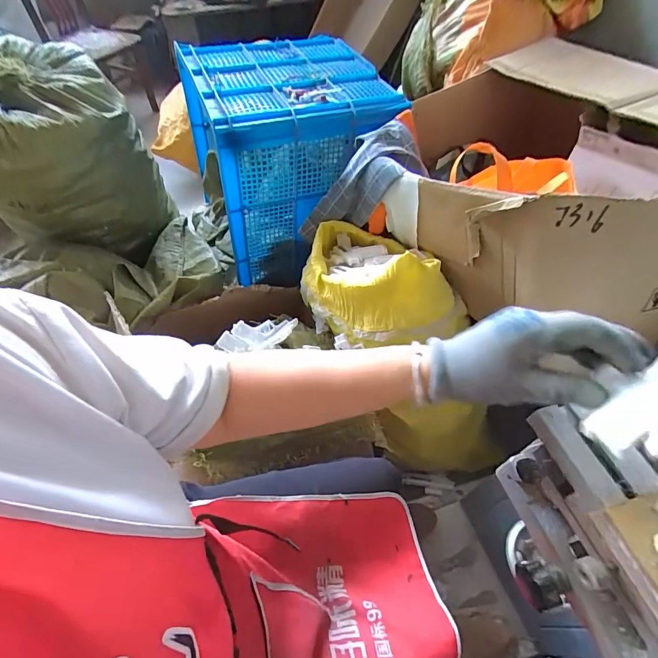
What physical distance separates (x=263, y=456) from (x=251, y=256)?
627 millimetres

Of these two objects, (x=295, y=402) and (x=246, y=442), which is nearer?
(x=295, y=402)

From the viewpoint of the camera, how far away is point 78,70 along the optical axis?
0.95 meters

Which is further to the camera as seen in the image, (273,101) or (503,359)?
(273,101)

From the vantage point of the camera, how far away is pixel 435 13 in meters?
1.01

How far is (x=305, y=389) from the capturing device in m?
0.34

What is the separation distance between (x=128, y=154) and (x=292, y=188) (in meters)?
0.49

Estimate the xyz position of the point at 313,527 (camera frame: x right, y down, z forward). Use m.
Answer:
(-0.024, 0.292, 0.548)

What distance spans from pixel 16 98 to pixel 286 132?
665 millimetres

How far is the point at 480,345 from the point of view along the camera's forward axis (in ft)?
1.02

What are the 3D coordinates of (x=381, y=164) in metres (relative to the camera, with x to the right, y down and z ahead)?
(0.106, -0.340, 0.826)

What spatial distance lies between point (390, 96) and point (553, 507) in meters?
0.94

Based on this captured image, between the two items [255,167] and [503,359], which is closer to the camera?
[503,359]

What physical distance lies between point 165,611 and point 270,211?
975 mm

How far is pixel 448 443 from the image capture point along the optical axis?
1005 millimetres

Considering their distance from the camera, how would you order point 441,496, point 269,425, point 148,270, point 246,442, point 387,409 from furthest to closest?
point 148,270, point 441,496, point 387,409, point 246,442, point 269,425

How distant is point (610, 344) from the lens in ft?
0.90

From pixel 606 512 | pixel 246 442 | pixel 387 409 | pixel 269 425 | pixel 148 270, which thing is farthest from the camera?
pixel 148 270

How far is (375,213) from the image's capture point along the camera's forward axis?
0.90m

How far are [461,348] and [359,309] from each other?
0.48 metres

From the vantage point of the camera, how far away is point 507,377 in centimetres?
29.9

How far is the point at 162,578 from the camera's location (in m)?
0.21

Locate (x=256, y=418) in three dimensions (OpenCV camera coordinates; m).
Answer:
(-0.068, 0.084, 0.349)
